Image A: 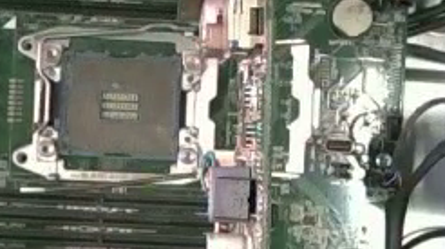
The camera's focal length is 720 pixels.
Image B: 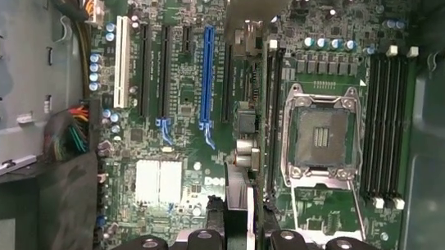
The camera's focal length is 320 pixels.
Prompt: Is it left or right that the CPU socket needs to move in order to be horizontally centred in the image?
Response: left

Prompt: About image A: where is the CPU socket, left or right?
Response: left

